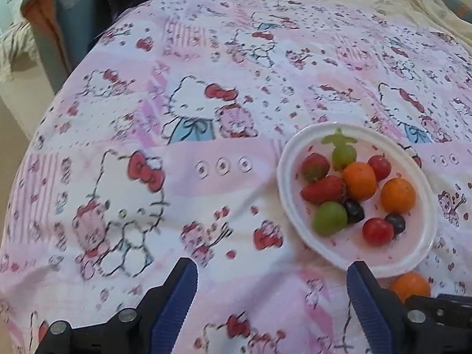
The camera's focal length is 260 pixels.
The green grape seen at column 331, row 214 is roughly 1.4 inches across.
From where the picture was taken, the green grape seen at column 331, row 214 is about 9.5 inches away.
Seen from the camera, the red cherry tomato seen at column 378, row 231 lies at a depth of 9.8 inches.
